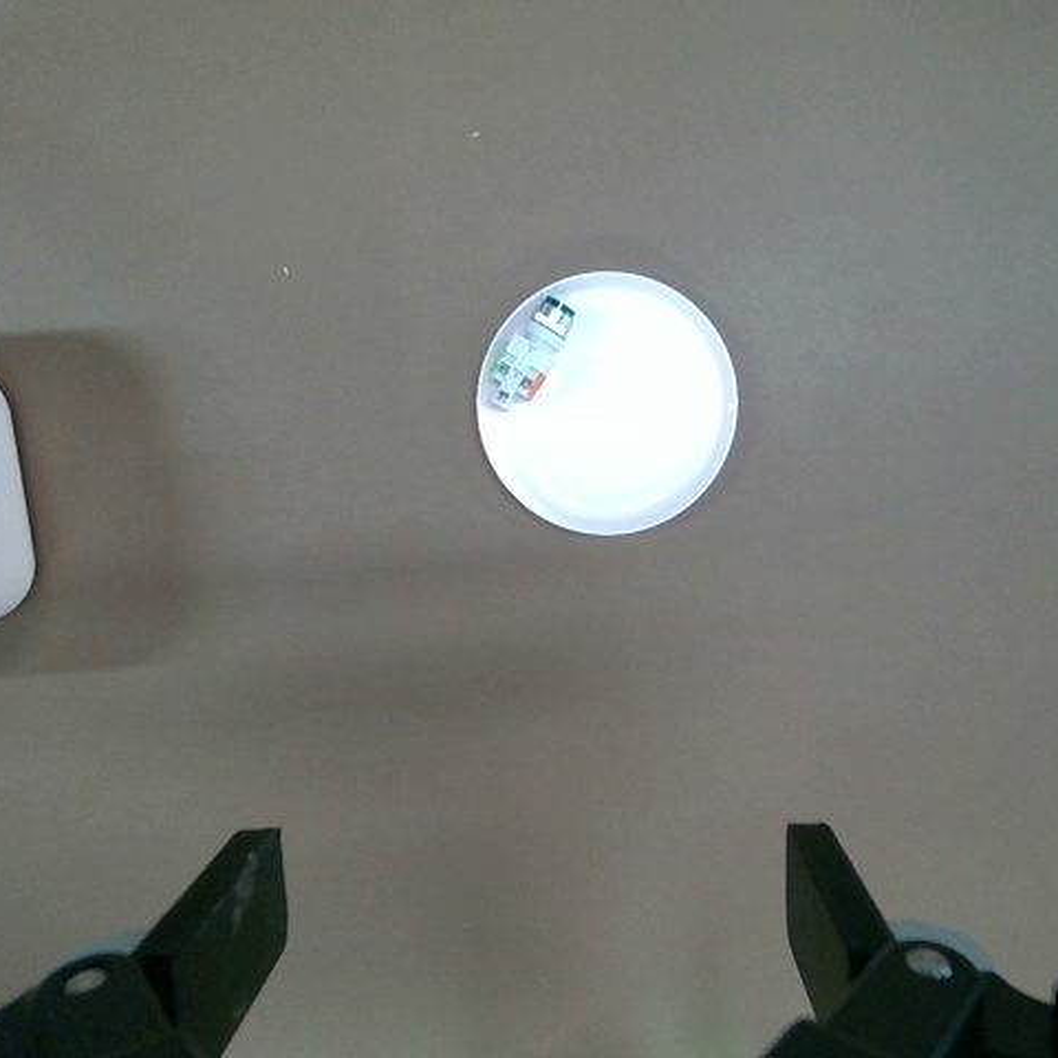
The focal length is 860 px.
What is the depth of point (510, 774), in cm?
66.0
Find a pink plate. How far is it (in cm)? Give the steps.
Position in the image: (642, 439)
Edge pixels: (607, 272), (607, 534)
Apparent size = 534 − 272 = 262 px
Physical size ≈ 18.5 cm
Distance from the camera = focal length × physical size / apparent size = 860 × 18.5 / 262 = 60.7 cm
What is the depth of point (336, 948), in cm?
68.6
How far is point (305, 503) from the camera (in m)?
0.64
